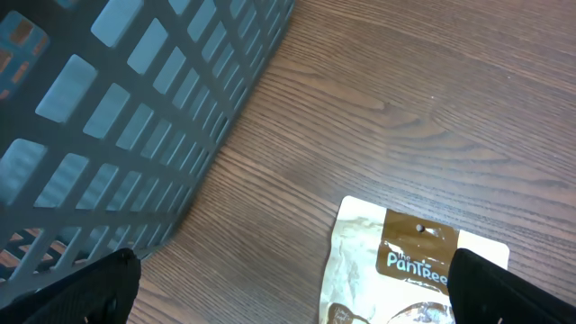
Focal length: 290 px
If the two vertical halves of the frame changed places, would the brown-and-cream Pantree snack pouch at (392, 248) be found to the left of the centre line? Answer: yes
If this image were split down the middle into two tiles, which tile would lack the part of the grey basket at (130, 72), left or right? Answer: right
